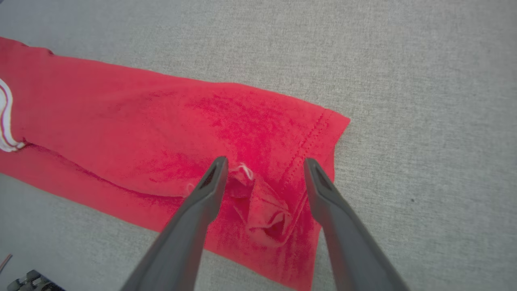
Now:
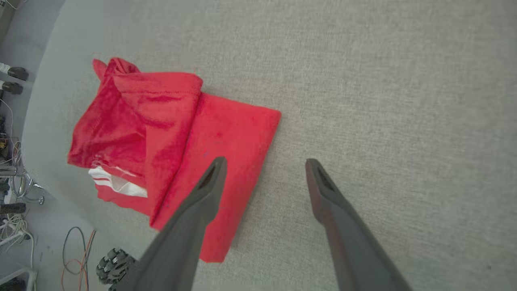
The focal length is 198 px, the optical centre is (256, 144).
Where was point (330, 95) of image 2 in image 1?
[257, 55]
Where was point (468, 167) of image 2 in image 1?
[378, 108]
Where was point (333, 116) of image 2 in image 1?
[259, 72]
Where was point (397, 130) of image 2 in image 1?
[315, 80]
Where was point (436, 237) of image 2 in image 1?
[358, 175]
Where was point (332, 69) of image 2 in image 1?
[259, 34]
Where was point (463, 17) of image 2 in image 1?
out of view
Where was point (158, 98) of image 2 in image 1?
moved
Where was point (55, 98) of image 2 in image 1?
out of view
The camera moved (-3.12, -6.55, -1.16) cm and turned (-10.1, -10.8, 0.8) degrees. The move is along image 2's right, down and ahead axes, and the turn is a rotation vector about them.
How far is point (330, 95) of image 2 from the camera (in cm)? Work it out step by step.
Match in image 1: (257, 55)
Lens distortion: small
With the camera's turn undone = (257, 55) rotated by (10.1, 10.8, -0.8) degrees = (295, 6)
Disparity in y = 6 - 95 = -89 px
Pixels from centre = 6 - 144 = -138 px
Depth = (focal length * move down - pixels from centre * move ahead) / disparity = (198 * (-6.55) - (-138) * (-1.16)) / (-89) = (-1296.9 - 160.08) / (-89) = -1456.98 / (-89) = 16.4 cm
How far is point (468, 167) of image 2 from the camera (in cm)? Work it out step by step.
Match in image 1: (378, 108)
Lens distortion: too large to triangulate
Depth by eye: about 12.5 cm
